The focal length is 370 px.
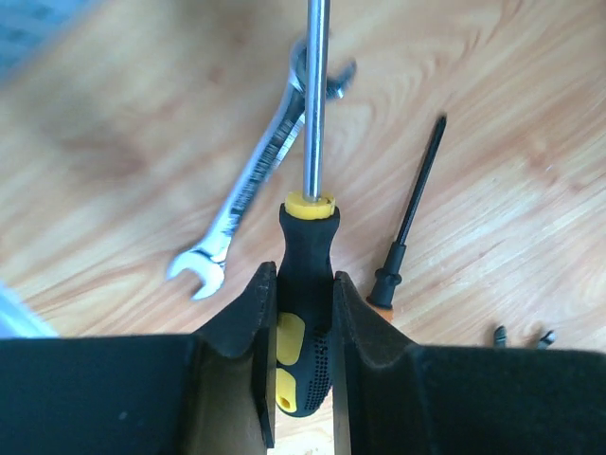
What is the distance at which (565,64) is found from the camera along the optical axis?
21.9 cm

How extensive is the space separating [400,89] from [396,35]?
0.028 metres

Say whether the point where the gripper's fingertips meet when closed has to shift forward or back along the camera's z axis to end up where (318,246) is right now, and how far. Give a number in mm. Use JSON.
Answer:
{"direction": "back", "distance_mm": 24}

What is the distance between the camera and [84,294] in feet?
0.745

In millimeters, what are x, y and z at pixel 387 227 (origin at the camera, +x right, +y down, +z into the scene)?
(51, -2, 238)

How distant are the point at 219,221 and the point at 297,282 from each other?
10.6cm

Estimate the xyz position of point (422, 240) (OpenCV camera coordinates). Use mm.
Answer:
(75, 6, 244)

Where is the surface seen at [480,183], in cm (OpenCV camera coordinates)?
(11.0, -3.0, 23.6)

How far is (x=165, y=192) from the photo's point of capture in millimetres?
214

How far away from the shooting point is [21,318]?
22.7cm

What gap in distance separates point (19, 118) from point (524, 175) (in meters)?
0.297

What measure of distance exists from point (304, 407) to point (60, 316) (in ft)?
0.574

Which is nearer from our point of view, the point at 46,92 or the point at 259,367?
the point at 259,367

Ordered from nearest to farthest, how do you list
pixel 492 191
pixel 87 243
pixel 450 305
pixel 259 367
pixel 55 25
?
pixel 259 367
pixel 55 25
pixel 87 243
pixel 492 191
pixel 450 305

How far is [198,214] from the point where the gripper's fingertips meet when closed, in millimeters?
100

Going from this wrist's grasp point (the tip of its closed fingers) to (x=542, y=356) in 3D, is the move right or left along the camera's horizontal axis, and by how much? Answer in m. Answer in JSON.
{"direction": "right", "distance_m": 0.022}

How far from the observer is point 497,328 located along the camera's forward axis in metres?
0.270

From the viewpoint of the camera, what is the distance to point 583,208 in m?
0.251

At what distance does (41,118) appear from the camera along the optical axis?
19.3 centimetres

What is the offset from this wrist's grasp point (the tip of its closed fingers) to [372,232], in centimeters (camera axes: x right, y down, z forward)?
(4.2, -1.7, 8.8)

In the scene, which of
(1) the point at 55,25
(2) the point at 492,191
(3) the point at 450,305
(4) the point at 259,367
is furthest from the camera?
(3) the point at 450,305

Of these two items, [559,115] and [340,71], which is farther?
[559,115]

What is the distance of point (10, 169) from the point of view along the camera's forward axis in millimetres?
199

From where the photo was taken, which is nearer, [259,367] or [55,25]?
[259,367]

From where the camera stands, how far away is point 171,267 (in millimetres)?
227

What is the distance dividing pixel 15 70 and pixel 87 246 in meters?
0.098
